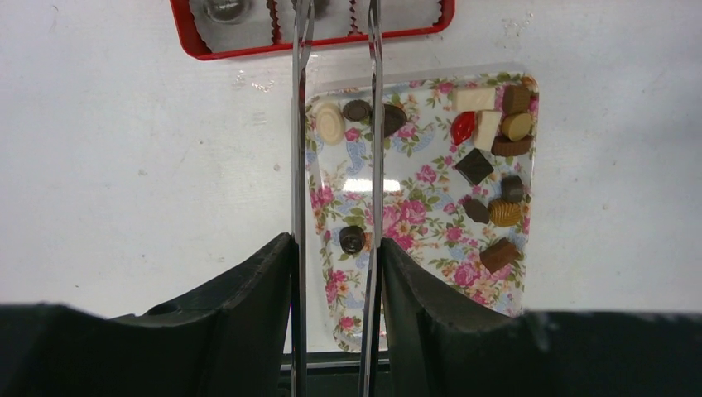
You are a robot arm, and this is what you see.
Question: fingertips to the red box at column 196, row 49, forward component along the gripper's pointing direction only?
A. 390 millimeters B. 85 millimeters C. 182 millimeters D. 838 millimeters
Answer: C.

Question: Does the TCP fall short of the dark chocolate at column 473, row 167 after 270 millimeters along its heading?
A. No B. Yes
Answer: A.

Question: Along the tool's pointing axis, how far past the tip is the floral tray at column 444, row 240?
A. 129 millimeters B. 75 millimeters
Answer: A.

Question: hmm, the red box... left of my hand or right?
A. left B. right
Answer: A.

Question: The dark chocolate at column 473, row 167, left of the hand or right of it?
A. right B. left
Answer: A.

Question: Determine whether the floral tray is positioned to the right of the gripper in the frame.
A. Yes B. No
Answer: A.

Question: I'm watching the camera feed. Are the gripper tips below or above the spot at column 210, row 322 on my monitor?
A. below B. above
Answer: B.

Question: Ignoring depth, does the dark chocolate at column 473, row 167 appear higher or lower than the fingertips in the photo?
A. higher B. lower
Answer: A.

